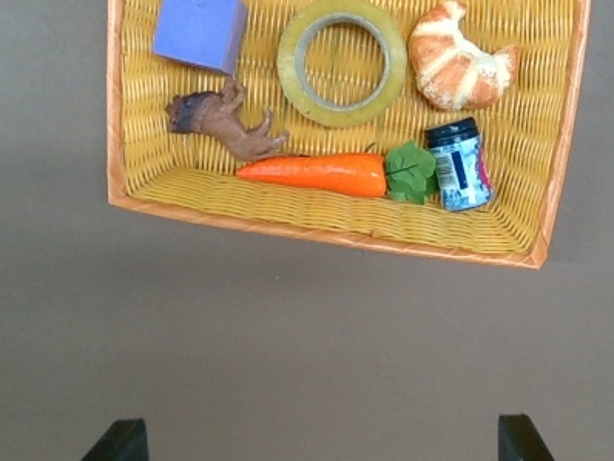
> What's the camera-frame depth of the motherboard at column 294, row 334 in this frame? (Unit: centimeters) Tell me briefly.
The camera can't see the motherboard from here.
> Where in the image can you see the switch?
I can't find the switch in this picture.
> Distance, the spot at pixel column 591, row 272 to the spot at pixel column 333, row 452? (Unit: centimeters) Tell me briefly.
Somewhere around 32.5 centimetres.
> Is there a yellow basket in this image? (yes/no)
yes
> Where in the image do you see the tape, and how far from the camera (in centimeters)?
column 341, row 63, 54.8 centimetres
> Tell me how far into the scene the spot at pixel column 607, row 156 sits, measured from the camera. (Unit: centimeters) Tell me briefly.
About 54.3 centimetres from the camera.
